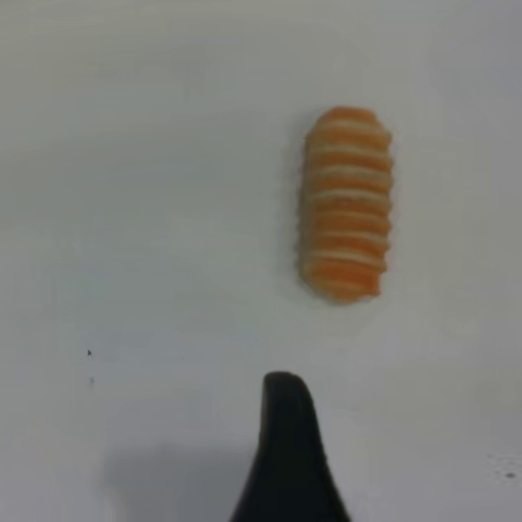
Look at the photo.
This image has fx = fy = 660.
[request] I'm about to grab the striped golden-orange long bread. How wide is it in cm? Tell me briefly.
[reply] Width-wise, the striped golden-orange long bread comes in at 6.4 centimetres.
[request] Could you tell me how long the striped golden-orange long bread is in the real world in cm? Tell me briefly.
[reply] Tip to tip, the striped golden-orange long bread measures about 15.1 centimetres.
